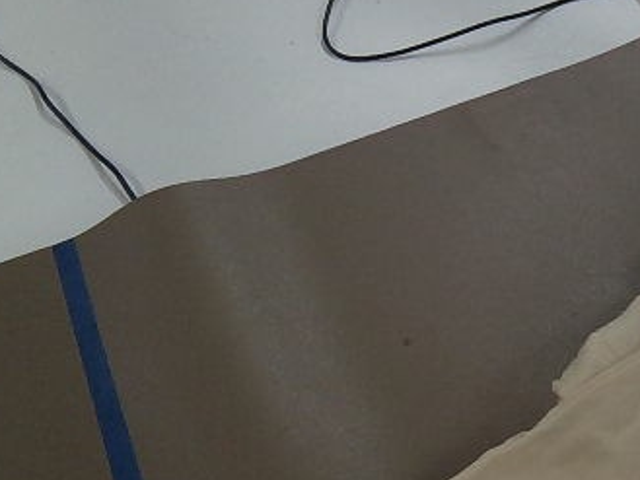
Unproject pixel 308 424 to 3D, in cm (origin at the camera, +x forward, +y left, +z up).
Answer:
(35.5, 0.5, -7.2)

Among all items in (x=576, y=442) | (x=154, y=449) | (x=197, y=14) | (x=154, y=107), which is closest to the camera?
(x=576, y=442)

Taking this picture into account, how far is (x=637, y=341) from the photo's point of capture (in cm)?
35.6

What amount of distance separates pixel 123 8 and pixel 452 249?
0.404 metres

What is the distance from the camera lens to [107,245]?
423 millimetres

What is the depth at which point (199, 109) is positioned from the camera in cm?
62.6

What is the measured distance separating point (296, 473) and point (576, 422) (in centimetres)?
10.9

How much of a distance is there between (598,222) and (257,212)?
6.10 inches

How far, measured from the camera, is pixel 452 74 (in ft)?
2.031

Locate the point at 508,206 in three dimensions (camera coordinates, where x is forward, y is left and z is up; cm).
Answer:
(40.7, -8.6, 1.5)

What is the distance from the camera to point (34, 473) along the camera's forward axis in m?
0.359

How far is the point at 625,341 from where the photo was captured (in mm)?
356

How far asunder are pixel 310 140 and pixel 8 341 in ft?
0.841

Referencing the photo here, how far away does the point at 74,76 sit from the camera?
2.171 ft

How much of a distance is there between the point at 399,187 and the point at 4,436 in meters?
0.196

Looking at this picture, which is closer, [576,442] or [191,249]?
[576,442]

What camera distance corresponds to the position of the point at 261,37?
0.663 m

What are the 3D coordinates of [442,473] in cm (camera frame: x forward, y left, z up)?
(33.5, -4.6, -8.8)

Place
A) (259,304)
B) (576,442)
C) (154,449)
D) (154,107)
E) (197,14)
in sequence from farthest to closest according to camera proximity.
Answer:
(197,14) > (154,107) > (259,304) > (154,449) > (576,442)

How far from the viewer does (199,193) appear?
43.3 centimetres

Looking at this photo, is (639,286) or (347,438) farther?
(639,286)

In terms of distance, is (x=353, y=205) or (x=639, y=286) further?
(x=353, y=205)
